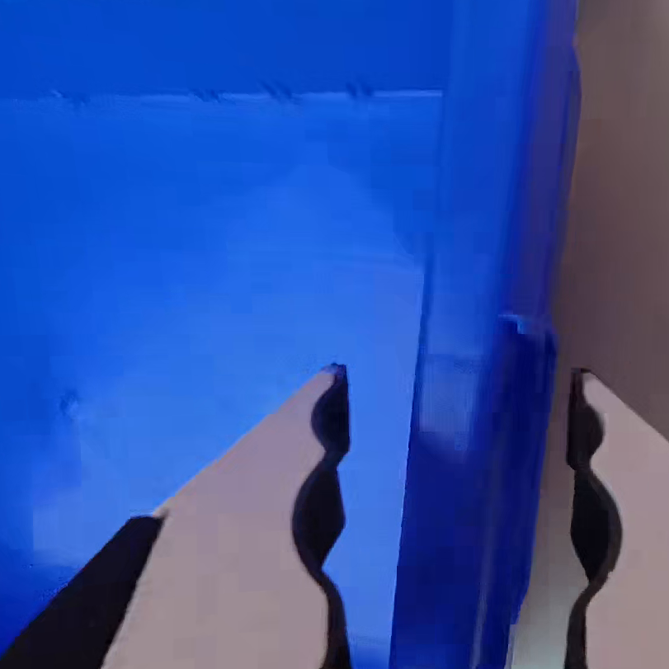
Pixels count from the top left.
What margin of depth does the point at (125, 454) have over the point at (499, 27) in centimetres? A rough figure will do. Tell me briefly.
by 11 cm
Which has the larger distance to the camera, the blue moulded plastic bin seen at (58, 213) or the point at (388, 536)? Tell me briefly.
That would be the blue moulded plastic bin seen at (58, 213).
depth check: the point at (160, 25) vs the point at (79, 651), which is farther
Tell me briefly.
That's the point at (160, 25).
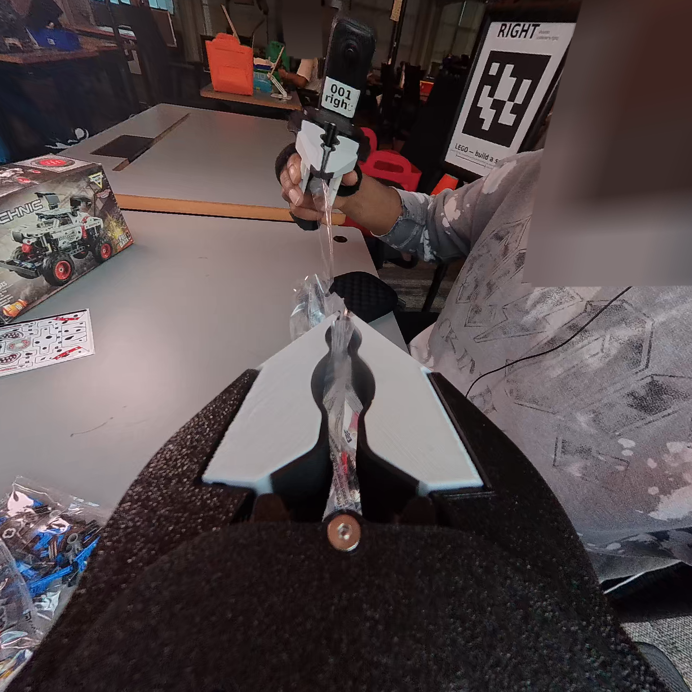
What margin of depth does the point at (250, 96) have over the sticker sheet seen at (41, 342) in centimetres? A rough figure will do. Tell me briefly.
by 190 cm
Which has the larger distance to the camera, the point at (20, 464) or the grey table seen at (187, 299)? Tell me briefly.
That would be the grey table seen at (187, 299).
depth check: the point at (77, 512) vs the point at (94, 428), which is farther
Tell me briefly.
That's the point at (94, 428).
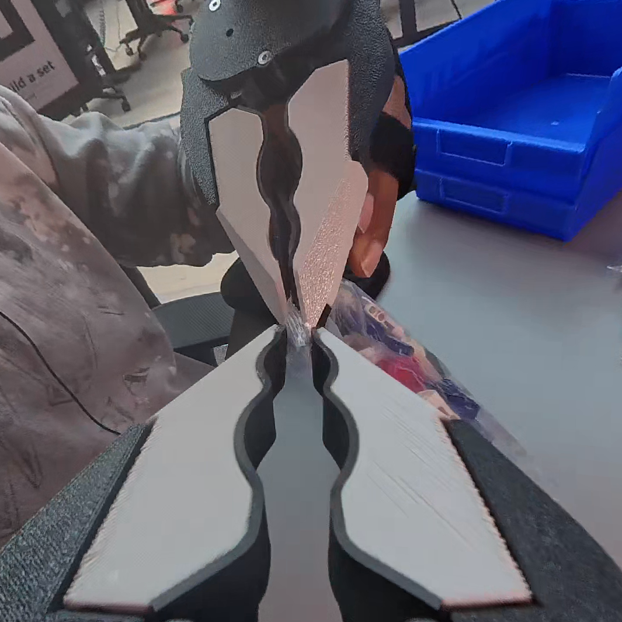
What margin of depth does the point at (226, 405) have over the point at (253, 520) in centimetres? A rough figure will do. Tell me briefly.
by 3 cm
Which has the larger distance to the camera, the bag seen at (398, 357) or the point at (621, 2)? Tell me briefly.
That would be the point at (621, 2).
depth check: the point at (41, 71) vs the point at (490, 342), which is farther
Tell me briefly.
That's the point at (41, 71).
